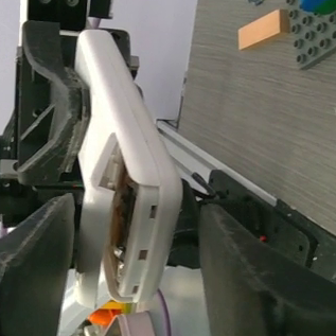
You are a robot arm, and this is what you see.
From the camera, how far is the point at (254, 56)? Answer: 53.4 cm
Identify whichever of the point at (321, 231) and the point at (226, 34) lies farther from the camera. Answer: the point at (226, 34)
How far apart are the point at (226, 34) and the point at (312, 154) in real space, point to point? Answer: 22.2 cm
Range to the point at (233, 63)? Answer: 57.5 cm
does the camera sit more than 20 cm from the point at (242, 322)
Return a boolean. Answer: false
